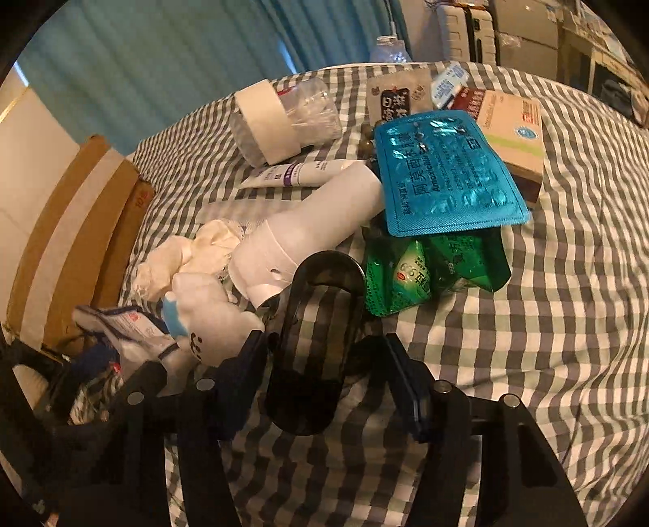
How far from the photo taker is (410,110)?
0.468 ft

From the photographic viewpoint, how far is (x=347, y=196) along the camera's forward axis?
12.8 cm

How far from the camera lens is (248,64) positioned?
1.127 metres

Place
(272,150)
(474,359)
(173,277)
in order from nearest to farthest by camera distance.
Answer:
(474,359)
(173,277)
(272,150)

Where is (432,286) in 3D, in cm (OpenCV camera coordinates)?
(5.0, 0.7, 10.7)

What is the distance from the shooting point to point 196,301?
0.428 feet

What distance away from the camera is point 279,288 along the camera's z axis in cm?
13.1

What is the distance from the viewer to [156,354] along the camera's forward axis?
117mm

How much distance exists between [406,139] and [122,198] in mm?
337

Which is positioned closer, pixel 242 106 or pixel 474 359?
pixel 474 359

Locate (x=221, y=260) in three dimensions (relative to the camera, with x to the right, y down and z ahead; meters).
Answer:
(-0.073, -0.008, 0.167)

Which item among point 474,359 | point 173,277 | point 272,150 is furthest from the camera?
point 272,150

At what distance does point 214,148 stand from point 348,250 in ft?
0.823

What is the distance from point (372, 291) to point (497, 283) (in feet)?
0.186

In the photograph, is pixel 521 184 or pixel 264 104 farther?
pixel 264 104

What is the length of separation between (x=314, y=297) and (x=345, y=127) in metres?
0.167

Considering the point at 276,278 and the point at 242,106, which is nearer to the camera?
the point at 276,278

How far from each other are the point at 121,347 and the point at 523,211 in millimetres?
220

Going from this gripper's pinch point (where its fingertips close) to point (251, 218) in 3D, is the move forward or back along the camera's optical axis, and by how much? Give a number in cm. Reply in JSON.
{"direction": "forward", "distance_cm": 6.6}

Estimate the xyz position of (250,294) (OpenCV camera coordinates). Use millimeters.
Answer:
(-39, 12, 130)

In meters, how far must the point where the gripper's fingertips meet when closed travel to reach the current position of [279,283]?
0.039

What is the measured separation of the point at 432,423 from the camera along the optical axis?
0.060 meters

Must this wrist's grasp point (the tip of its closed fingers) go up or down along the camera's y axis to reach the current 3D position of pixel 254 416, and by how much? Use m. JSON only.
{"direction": "down", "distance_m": 0.047}

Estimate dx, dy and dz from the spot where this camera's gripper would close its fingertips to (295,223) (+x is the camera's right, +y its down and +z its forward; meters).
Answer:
(-0.016, -0.062, 0.003)

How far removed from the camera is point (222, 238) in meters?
0.176

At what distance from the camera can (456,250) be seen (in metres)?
0.095

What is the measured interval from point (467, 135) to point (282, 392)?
0.170 meters
